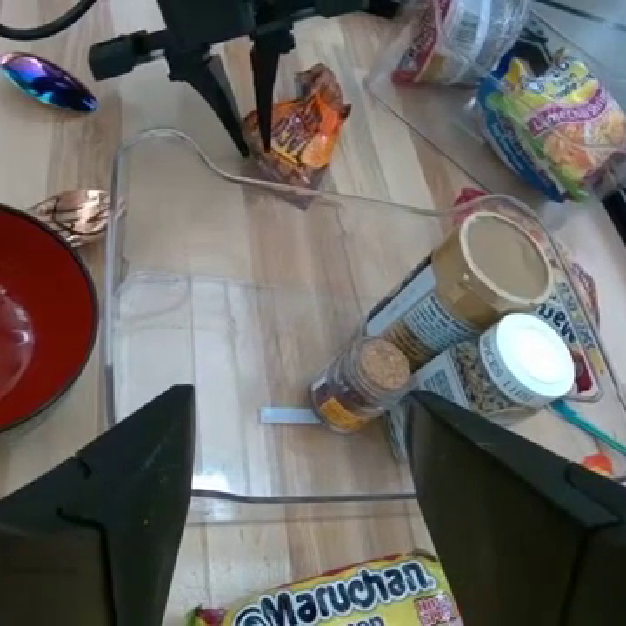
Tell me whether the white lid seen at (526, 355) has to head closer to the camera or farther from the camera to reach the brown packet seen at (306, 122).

farther

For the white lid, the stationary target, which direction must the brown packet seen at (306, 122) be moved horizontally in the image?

right

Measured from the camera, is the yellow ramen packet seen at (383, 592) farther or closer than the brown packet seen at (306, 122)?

closer

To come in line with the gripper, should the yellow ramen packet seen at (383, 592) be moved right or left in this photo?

left

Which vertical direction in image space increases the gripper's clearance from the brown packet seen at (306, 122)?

down

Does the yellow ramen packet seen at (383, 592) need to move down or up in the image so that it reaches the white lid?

up

